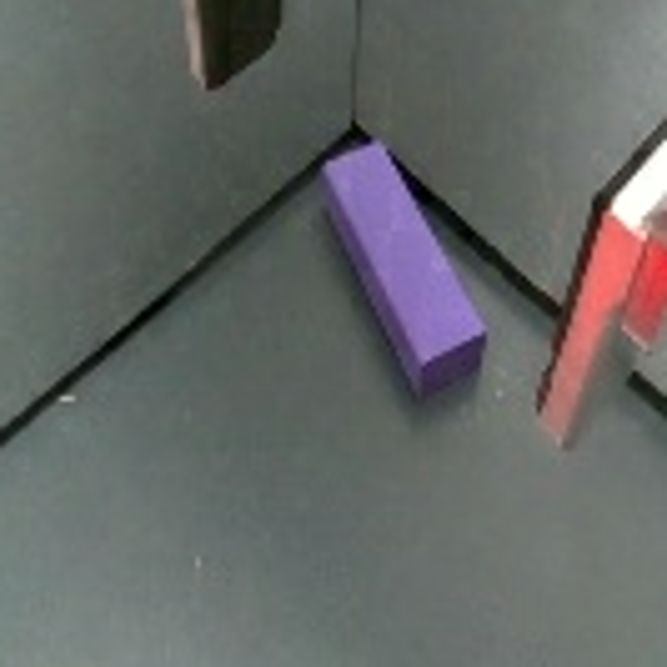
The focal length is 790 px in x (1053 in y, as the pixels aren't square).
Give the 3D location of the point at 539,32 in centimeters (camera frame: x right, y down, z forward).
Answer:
(9.4, -10.3, 36.1)

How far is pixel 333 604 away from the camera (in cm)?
29.7

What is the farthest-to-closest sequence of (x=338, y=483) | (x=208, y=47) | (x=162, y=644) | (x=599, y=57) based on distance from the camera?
(x=599, y=57)
(x=338, y=483)
(x=162, y=644)
(x=208, y=47)

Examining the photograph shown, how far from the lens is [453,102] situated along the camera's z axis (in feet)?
1.253

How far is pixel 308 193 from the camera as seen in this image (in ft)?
1.309

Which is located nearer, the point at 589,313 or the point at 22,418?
the point at 589,313

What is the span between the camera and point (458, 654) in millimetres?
287

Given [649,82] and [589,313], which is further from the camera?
[649,82]

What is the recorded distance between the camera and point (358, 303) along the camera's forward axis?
1.200ft

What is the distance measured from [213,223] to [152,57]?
0.202 ft

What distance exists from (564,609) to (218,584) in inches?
5.20

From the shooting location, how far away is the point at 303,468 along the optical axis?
325 millimetres

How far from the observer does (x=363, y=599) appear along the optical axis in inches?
11.70

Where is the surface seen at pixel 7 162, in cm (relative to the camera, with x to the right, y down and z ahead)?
(-13.4, -5.2, 32.3)

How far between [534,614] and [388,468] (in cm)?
7.2

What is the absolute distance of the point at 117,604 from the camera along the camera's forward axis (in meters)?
0.297

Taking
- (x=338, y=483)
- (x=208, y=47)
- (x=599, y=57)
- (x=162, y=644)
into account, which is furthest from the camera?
(x=599, y=57)

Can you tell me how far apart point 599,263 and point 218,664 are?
0.700 ft

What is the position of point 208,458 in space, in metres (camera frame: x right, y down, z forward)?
(-0.052, 0.039, 0.327)

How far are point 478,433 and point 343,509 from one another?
64 mm

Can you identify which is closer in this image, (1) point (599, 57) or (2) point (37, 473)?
(2) point (37, 473)

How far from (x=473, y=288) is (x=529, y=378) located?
0.044 metres

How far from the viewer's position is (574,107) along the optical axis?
352 mm
